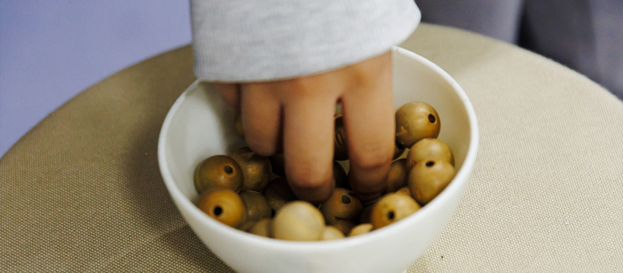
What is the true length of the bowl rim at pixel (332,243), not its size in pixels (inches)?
4.7 in
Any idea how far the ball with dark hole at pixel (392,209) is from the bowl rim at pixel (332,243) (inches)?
1.6 in
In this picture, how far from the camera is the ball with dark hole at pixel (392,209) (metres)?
0.294 m
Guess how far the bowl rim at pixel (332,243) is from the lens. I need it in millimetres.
263 mm
